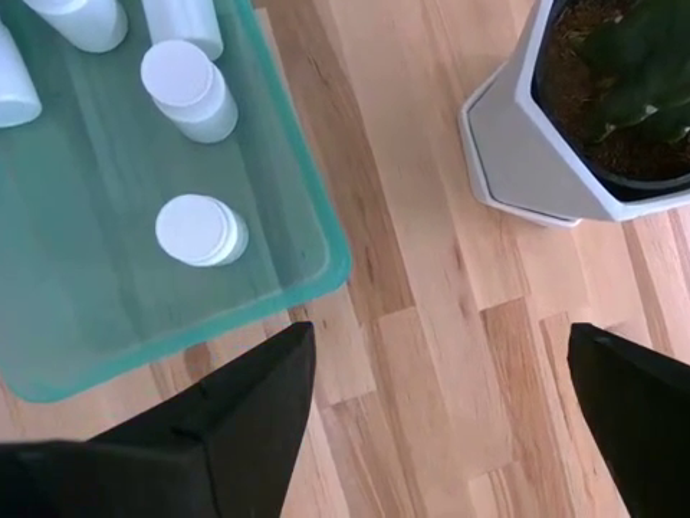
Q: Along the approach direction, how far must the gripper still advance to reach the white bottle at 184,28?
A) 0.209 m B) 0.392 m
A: A
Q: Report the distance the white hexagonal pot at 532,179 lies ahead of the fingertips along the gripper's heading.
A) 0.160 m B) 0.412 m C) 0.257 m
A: A
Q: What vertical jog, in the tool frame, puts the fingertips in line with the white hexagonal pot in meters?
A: 0.007 m up
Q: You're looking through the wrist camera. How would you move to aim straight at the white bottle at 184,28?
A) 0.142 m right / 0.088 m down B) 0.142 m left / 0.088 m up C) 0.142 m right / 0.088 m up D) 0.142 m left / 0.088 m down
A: B
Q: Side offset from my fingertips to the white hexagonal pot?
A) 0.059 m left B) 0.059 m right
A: B
